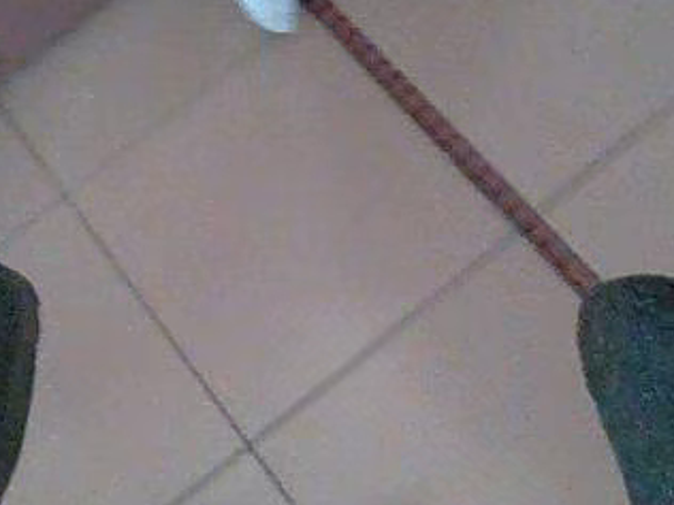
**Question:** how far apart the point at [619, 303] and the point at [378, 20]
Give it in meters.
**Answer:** 0.770 meters

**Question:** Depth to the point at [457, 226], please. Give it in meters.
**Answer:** 0.760 meters, roughly.

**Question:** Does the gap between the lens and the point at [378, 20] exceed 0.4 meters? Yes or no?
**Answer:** Yes

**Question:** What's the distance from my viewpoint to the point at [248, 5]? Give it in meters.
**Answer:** It's 0.778 meters away.

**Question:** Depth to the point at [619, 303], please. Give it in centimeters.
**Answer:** About 9.7 centimeters.

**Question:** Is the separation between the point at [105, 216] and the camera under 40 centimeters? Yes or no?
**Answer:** No

